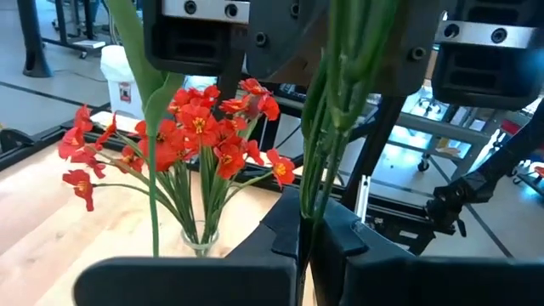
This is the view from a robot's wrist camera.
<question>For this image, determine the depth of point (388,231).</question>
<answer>71.3 cm</answer>
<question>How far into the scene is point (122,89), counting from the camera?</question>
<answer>235.0 cm</answer>
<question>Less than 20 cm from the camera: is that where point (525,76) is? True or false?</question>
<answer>True</answer>
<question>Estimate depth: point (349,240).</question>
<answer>6.4 cm</answer>
